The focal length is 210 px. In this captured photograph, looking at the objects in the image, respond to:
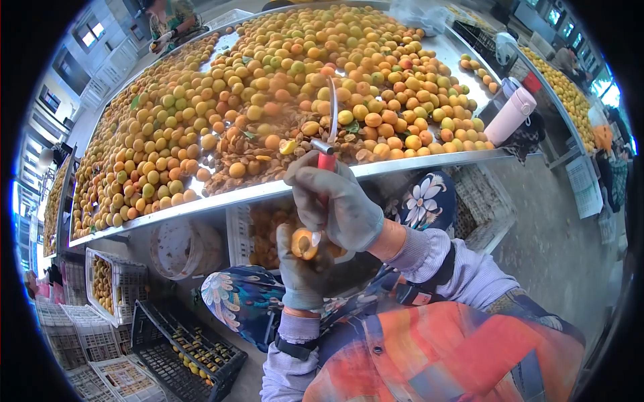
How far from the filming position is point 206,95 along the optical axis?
0.47 meters

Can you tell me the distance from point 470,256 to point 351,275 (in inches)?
22.43

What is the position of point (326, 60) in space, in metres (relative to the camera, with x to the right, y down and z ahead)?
(-0.004, -0.467, 0.530)

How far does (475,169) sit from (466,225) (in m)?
0.28

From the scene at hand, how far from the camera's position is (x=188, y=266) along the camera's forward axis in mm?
578

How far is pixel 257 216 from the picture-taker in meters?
0.67

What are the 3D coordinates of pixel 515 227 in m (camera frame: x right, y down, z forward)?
(1.032, 0.108, 0.771)

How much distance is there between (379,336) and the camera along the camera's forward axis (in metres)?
0.23

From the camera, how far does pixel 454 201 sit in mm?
372

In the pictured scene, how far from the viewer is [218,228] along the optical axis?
0.71 meters

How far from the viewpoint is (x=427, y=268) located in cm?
23.5

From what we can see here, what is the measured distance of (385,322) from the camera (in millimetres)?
238

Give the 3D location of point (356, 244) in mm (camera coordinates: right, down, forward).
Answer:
(31, 40, 223)

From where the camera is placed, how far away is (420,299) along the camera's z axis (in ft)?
0.83
